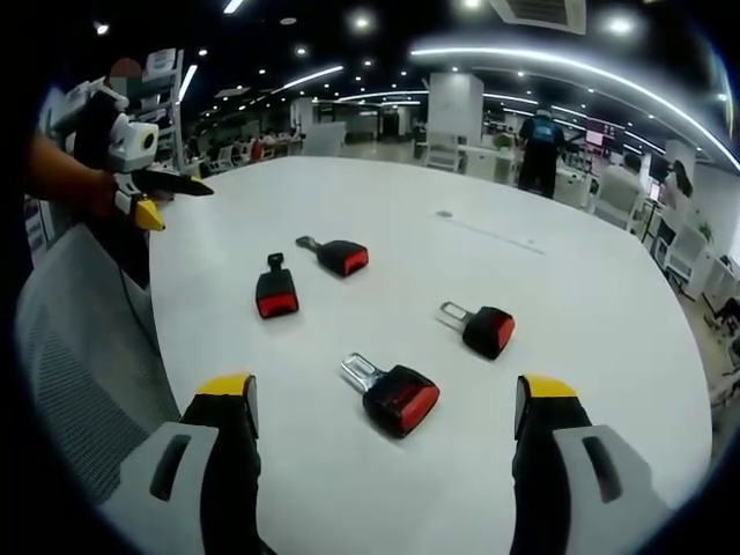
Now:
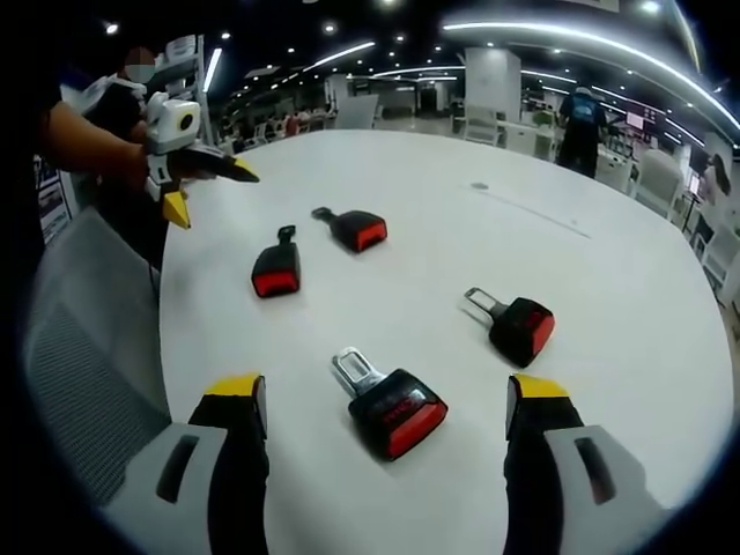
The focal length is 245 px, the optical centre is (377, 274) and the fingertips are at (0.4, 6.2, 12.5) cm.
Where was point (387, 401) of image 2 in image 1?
[394, 389]
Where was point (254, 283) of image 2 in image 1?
[258, 306]
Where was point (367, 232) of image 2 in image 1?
[351, 260]
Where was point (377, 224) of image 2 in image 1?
[360, 252]
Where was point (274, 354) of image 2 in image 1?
[285, 365]
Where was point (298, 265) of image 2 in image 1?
[294, 288]
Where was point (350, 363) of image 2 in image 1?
[355, 365]
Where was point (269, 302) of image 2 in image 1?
[272, 321]
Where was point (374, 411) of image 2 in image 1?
[384, 398]
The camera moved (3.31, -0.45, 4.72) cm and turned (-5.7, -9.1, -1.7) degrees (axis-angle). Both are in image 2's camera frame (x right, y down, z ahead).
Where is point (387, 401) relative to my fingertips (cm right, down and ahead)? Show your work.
In image 1: (394, 389)
Lens distortion: small
Without the rotation = (394, 389) rotated by (5.7, 9.1, 1.7) degrees = (429, 364)
Shift in x = 429 - 387 = 42 px
Pixels from centre = 429 - 377 = 52 px
Depth = (focal length × move right - pixels from centre × move ahead) / shift = (245 × 3.31 - 52 × 4.72) / 42 = (810.95 - 245.44) / 42 = 565.51 / 42 = 13.5 cm
Right of the camera ≈ 0.6 cm
Down from the camera ≈ 7.8 cm
From the fingertips = (right, down, depth) - fingertips = (0.6, 7.8, 13.5) - (0.4, 6.2, 12.5) = (0.2, 1.6, 1.0) cm
Between the fingers? maybe
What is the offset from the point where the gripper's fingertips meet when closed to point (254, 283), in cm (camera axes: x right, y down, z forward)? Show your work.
In image 1: (258, 306)
Lens distortion: small
Without the rotation = (258, 306) rotated by (5.7, 9.1, 1.7) degrees = (303, 277)
Shift in x = 303 - 254 = 49 px
Pixels from centre = 303 - 377 = -74 px
Depth = (focal length × move right - pixels from centre × move ahead) / shift = (245 × 3.31 - (-74) × 4.72) / 49 = (810.95 - (-349.28)) / 49 = 1160.23 / 49 = 23.7 cm
Right of the camera ≈ -13.0 cm
Down from the camera ≈ 1.0 cm
From the fingertips = (right, down, depth) - fingertips = (-13.0, 1.0, 23.7) - (0.4, 6.2, 12.5) = (-13.4, -5.2, 11.2) cm
Between the fingers? no
